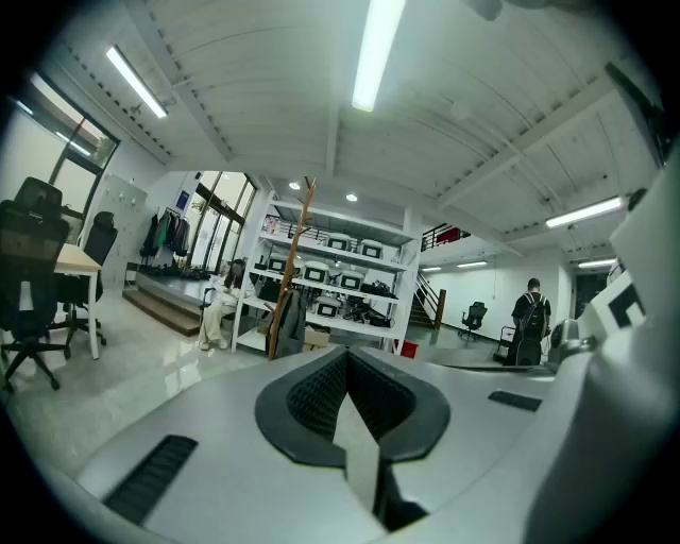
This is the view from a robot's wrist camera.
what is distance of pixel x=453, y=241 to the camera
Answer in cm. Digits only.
475.3

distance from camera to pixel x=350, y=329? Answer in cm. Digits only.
168.5

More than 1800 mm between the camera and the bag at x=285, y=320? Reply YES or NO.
NO

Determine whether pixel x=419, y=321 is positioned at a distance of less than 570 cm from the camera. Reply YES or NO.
YES

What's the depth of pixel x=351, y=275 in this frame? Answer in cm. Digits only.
189.0

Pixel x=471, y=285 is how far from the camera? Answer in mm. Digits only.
4402

